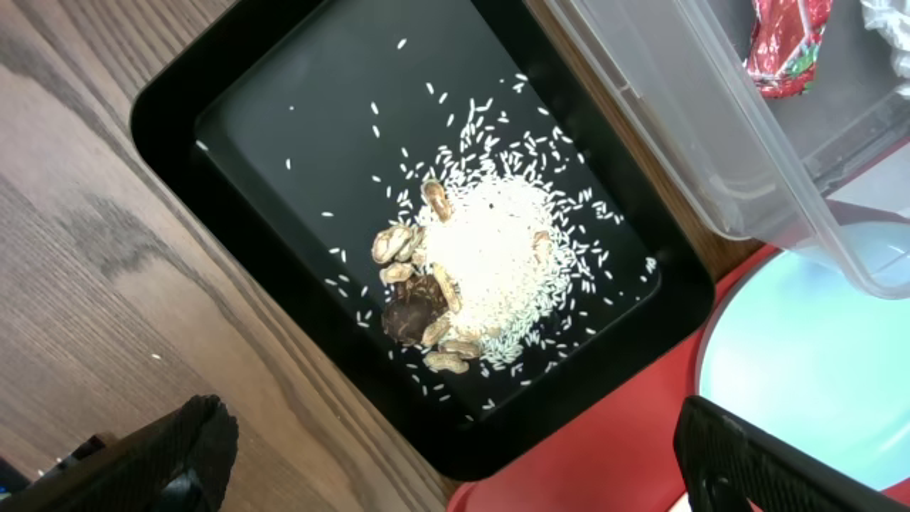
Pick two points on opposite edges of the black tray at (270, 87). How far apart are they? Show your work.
True span ~ 19.4 cm
Edge pixels: (295, 319), (569, 73)
Span in the image = sqrt((569 - 295)**2 + (319 - 73)**2) = 368 px
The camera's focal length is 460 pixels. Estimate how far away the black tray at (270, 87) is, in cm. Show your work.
Distance = focal length * true span / span in the image = 460 * 19.4 / 368 = 24.2 cm
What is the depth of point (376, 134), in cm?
25.7
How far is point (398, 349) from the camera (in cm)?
28.7
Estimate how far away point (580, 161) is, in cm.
26.4
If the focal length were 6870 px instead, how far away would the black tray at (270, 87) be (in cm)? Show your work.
Distance = focal length * true span / span in the image = 6870 * 19.4 / 368 = 362.2 cm
